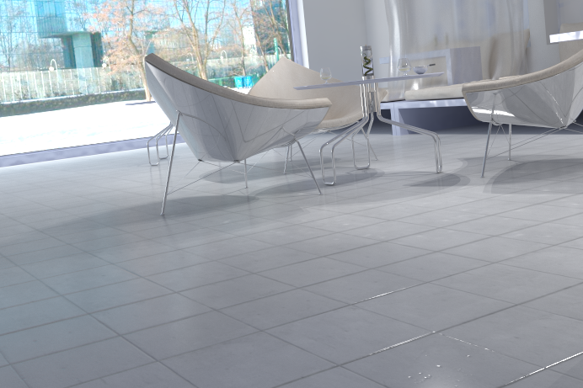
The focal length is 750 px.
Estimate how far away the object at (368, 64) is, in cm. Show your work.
Edge pixels: (366, 44), (368, 79)
Actual size ≈ 19.2 cm
Size in the image = √((368 - 366)² + (79 - 44)²) = 35 px
Depth = focal length · actual size / size in the image = 750 · 19.2 / 35 = 411.4 cm
